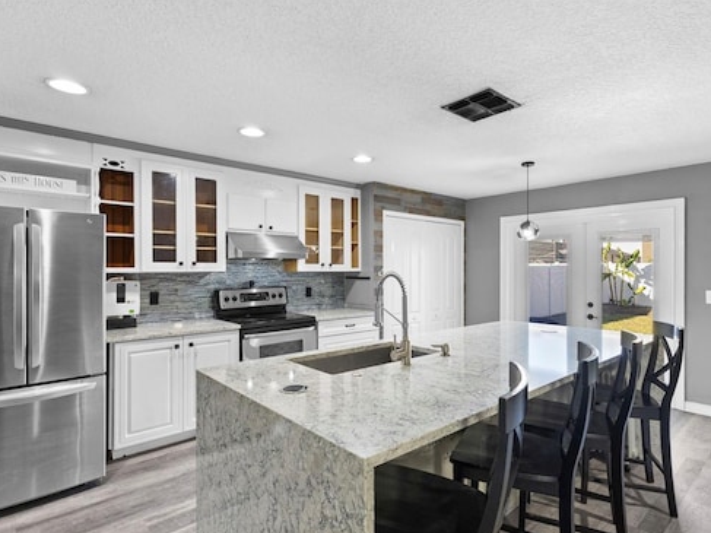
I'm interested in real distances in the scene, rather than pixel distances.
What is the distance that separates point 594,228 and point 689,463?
2572mm

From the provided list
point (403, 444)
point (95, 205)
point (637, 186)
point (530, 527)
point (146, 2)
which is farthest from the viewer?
point (637, 186)

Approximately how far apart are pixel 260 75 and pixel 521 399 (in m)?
2.05

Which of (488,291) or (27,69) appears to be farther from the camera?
(488,291)

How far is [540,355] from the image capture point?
2.27m

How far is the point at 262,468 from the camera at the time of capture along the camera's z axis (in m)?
1.43

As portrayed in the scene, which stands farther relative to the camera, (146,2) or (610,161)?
(610,161)

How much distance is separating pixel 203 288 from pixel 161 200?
2.98 ft

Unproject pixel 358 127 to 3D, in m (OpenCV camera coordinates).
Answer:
(0.03, -1.00, 3.12)

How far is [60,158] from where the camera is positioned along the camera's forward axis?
3.24m

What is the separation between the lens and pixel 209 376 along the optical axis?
74.1 inches

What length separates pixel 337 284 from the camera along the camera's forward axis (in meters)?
5.23

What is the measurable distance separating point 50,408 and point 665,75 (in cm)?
393

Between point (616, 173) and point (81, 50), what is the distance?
461cm

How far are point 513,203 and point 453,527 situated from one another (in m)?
4.91

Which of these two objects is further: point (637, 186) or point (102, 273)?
point (637, 186)

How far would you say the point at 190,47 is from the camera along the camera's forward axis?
80.5 inches

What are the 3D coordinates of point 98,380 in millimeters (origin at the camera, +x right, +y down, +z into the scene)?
(-1642, 731, 2852)

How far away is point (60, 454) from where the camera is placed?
2.71 m

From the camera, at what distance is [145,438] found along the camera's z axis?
328 cm

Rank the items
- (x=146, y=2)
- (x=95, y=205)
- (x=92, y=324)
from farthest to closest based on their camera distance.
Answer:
(x=95, y=205), (x=92, y=324), (x=146, y=2)

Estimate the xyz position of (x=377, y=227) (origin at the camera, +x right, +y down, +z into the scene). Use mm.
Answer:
(263, -458, 5017)

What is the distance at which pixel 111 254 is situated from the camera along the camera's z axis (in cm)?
352
